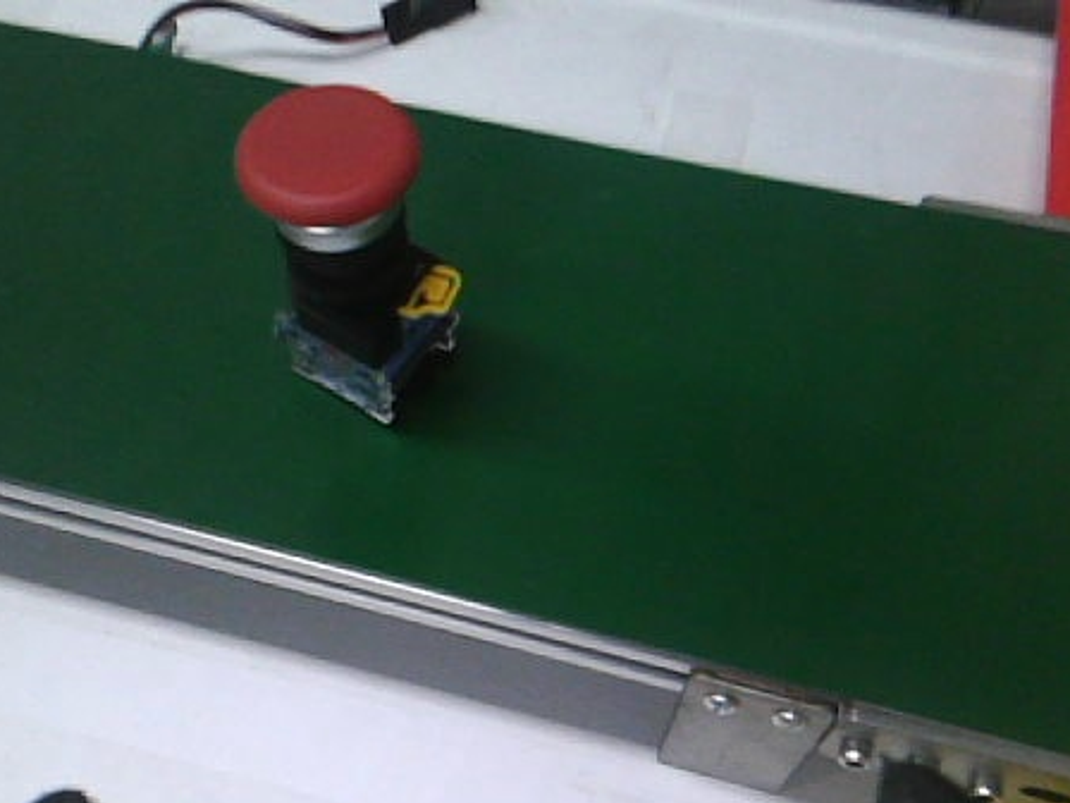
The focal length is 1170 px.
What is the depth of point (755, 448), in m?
0.29
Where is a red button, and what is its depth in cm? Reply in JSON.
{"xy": [326, 156], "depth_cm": 23.0}
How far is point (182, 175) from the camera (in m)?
0.33
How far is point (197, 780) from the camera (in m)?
0.33
